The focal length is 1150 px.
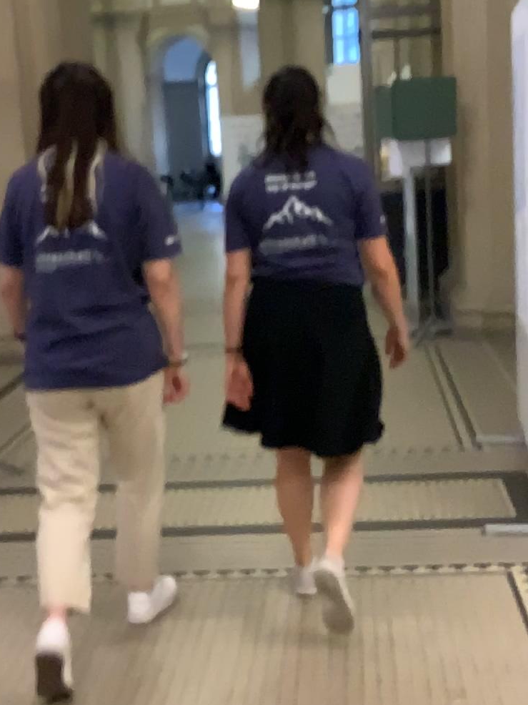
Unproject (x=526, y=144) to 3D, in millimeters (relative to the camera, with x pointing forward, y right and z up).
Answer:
(4125, 944, 744)

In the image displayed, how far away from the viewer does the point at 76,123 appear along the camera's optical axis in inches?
122

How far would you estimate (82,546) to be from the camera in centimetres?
320

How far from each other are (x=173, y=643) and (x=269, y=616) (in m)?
0.34

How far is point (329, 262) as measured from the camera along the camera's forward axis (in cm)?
338

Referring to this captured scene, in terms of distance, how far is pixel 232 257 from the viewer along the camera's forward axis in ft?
11.3

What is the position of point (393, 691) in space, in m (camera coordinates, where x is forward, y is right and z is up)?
(3.08, 0.34, -0.90)

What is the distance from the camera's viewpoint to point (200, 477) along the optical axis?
4.99m

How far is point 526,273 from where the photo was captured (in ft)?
14.0

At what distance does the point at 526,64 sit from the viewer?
3978mm

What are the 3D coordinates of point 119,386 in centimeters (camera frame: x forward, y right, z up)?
(319, -40, -9)

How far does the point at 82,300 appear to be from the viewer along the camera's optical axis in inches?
123

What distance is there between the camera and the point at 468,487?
4701 millimetres
